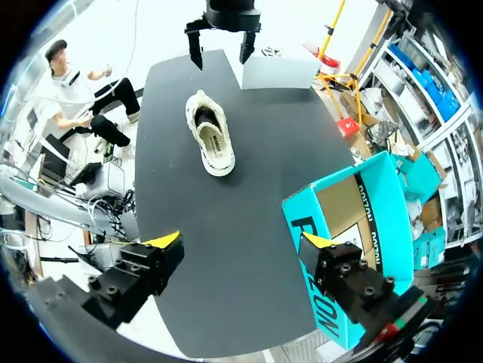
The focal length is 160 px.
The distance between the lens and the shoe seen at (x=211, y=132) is 0.391 meters.
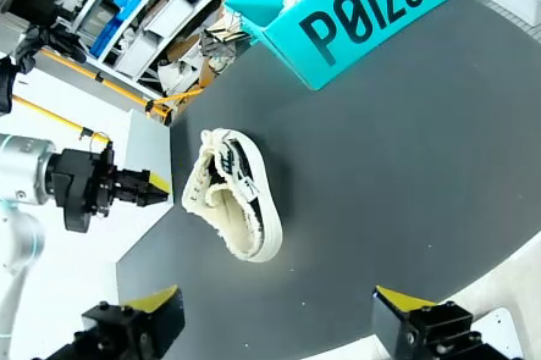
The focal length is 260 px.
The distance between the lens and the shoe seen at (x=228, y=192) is 0.379 meters.
